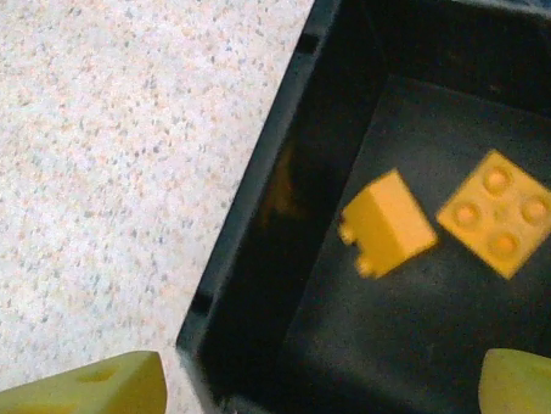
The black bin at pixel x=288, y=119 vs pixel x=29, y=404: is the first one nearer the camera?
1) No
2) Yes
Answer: 1) No
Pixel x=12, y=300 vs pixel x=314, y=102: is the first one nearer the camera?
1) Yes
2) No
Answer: 2) No
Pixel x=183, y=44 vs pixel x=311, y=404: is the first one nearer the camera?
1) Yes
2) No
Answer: 2) No
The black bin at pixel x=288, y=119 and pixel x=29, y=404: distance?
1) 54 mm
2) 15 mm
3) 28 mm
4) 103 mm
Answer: 4) 103 mm
